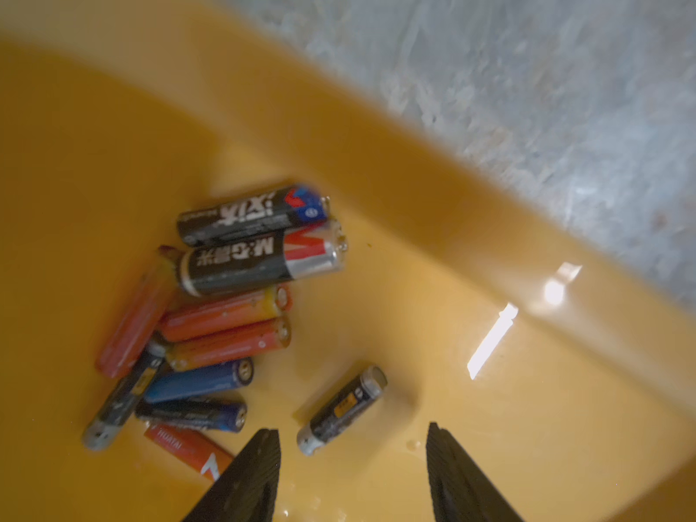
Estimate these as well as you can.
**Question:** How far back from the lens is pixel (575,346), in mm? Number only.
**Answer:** 85

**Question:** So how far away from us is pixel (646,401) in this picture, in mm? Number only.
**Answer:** 88

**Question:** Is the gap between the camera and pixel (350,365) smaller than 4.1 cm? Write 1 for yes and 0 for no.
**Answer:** 0

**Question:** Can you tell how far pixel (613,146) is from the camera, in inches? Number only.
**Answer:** 2.8

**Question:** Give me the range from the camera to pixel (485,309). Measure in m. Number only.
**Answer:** 0.085

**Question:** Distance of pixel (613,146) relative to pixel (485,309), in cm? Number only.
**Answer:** 4.9

